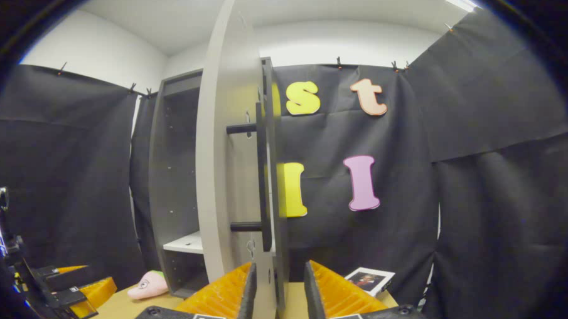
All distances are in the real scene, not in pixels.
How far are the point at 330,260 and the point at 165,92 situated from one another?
3.219 feet

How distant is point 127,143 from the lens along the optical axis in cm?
93.3

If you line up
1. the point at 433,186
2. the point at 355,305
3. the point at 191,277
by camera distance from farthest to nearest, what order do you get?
1. the point at 433,186
2. the point at 191,277
3. the point at 355,305

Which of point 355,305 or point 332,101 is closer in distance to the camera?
point 355,305

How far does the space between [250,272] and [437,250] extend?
40.18 inches

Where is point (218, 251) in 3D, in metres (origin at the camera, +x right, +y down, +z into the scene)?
(-0.043, 0.067, 0.114)

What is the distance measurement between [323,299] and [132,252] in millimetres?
1170

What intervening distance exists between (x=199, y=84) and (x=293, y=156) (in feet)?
1.717

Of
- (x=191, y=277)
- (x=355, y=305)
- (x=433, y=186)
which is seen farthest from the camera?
(x=433, y=186)

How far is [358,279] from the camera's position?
1.801 ft

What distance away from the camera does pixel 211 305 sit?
0.069m

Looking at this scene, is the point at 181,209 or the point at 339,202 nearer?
the point at 181,209

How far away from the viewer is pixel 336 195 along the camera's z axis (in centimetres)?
82.4

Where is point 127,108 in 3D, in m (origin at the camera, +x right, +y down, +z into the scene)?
(-0.968, -0.414, 0.954)

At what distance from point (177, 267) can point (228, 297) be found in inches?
22.44

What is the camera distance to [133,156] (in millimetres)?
939

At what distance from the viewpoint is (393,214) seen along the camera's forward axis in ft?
2.501

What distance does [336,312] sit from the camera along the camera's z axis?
0.064 metres

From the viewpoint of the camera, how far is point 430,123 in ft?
2.570

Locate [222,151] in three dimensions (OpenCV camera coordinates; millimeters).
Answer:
(-46, -7, 149)

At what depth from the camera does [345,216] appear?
31.28 inches

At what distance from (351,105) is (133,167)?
3.998 feet

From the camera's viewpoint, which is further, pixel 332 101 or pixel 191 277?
pixel 332 101
